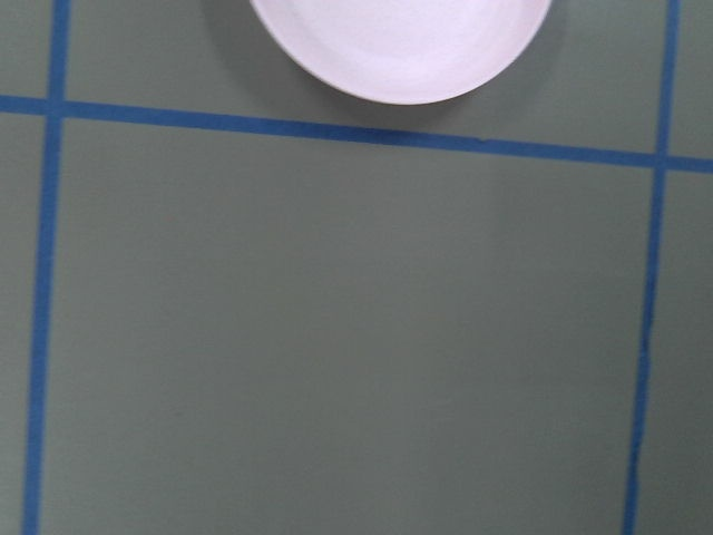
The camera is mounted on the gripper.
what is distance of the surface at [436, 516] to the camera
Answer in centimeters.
Approximately 36.6 centimeters.
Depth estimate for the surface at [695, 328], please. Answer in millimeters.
Its depth is about 395 millimeters.
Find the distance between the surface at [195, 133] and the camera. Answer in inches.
Approximately 12.7 inches.
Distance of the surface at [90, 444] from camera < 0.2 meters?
No
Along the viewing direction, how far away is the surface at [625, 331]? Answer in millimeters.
I'd say 383 millimeters.
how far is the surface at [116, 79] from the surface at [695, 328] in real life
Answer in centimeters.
About 44.3 centimeters apart.
